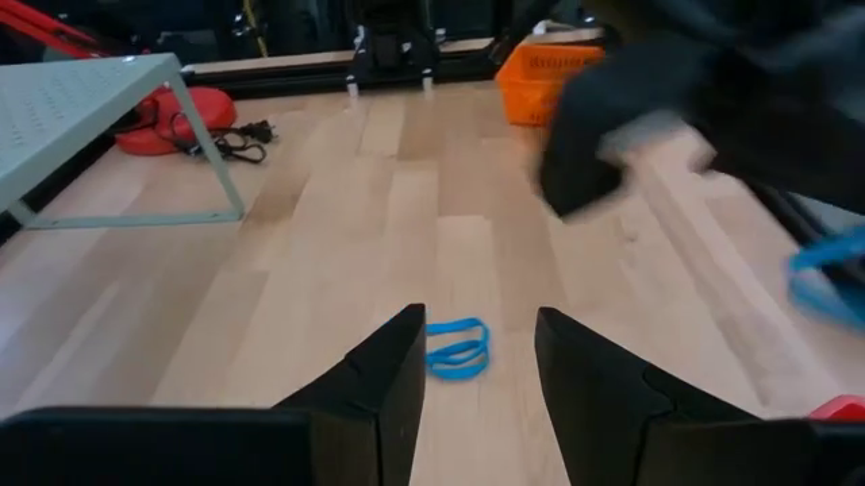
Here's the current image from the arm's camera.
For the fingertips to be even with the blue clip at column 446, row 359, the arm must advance 5.9 in.
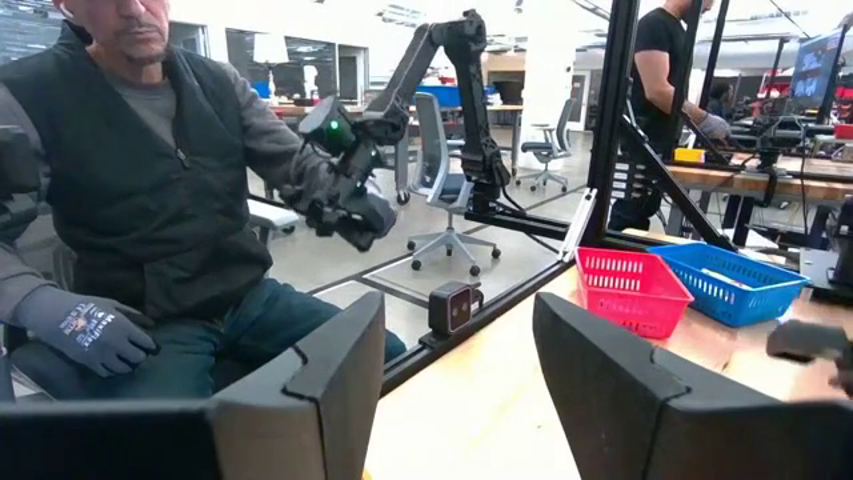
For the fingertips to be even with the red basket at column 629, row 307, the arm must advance 13.2 in.
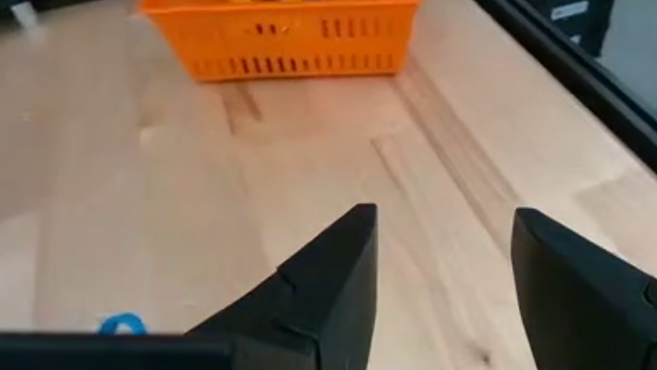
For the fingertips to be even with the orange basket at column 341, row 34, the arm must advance 7.5 in.
